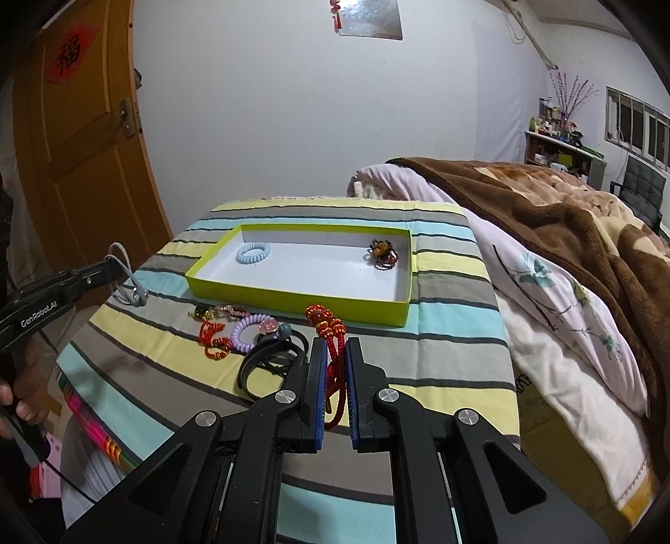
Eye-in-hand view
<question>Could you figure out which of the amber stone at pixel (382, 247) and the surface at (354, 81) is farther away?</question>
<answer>The surface at (354, 81).</answer>
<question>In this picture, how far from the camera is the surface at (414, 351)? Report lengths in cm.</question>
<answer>Around 22.8 centimetres.</answer>
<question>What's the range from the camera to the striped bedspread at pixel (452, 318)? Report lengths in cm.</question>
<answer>Around 25.1 centimetres.</answer>
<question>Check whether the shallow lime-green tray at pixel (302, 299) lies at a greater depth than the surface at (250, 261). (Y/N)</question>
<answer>N.</answer>
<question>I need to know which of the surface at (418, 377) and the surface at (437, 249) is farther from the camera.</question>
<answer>The surface at (437, 249).</answer>
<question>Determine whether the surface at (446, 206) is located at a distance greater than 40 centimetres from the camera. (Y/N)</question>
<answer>Y.</answer>
